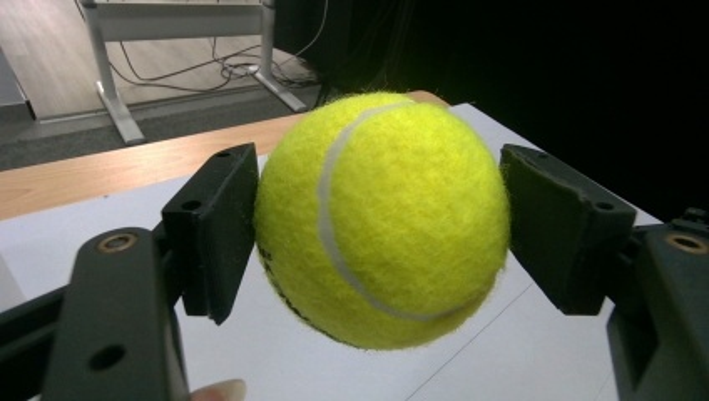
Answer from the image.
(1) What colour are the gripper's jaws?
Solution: Black
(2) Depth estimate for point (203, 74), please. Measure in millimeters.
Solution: 2099 millimeters.
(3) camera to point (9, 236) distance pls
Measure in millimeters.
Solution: 295 millimeters.
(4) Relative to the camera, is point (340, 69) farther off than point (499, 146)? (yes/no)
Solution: Yes.
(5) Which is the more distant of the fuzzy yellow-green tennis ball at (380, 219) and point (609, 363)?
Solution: Point (609, 363).
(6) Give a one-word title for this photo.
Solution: Grip
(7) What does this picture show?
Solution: A black two-jawed gripper holds a fuzzy yellow-green tennis ball above a table covered with white paper.
